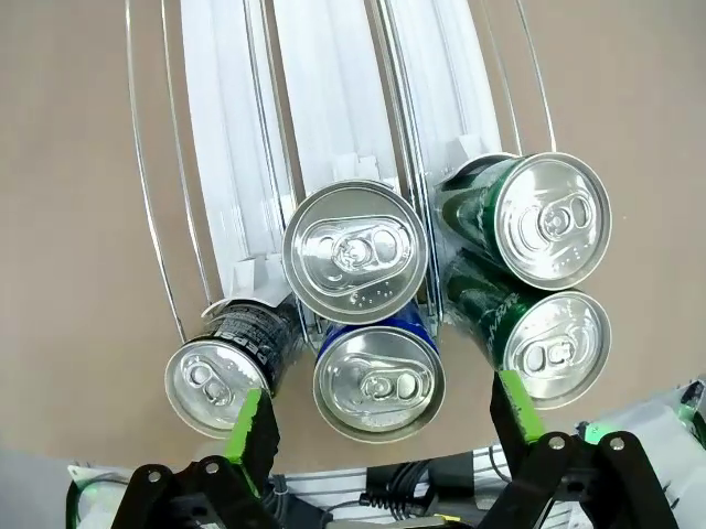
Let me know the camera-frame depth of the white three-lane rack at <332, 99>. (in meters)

0.256m

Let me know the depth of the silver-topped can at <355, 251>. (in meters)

0.137m

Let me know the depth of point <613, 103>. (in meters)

0.253m

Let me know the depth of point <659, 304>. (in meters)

0.283m

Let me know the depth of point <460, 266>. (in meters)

0.244m

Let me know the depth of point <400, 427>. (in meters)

0.153m

